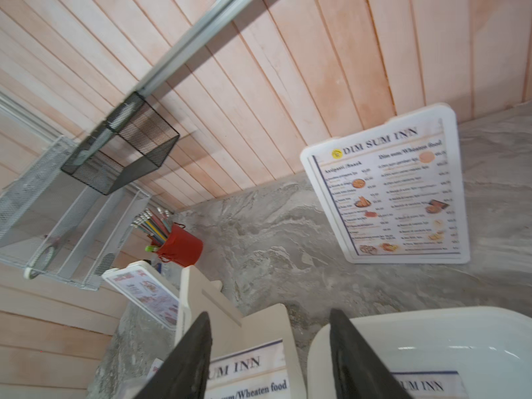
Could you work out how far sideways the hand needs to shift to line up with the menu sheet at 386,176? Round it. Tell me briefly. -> Looks like 14 centimeters to the right.
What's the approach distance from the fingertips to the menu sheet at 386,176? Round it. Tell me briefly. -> 20 centimeters from the fingertips.
